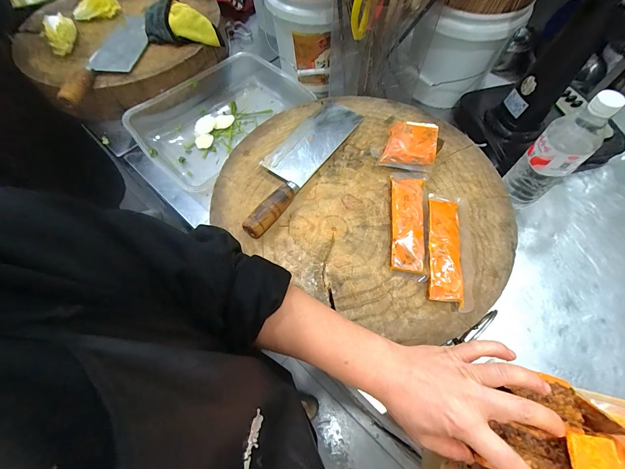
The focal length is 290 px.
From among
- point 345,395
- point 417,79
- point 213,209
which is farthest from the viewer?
point 345,395

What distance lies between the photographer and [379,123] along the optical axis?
52.6 cm

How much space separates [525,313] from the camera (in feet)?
1.540

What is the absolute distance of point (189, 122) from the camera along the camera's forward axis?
2.196 feet

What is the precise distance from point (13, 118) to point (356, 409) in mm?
1302

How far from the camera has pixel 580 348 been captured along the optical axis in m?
0.444

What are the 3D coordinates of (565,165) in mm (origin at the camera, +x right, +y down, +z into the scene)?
(374, -103, 430)

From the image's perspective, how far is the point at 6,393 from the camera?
0.123 metres

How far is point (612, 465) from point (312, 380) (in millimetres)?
1022

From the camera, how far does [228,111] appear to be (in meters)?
0.676

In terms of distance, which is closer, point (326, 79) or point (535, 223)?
point (535, 223)

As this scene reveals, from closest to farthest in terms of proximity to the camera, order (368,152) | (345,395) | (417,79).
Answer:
(368,152) < (417,79) < (345,395)

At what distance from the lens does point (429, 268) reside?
37.9 cm

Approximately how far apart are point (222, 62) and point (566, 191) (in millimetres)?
782

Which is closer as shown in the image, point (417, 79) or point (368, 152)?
point (368, 152)

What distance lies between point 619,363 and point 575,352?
0.058m

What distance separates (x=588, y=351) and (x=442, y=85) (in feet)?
1.802

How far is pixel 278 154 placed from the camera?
48.3 centimetres

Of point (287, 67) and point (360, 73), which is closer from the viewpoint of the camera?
point (360, 73)

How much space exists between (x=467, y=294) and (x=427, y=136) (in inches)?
9.59

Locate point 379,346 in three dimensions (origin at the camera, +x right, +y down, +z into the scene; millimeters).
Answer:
(63, 105, 274)

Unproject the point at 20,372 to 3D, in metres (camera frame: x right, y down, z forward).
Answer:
(-0.130, 0.061, 0.129)

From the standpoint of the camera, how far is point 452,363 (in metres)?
0.265
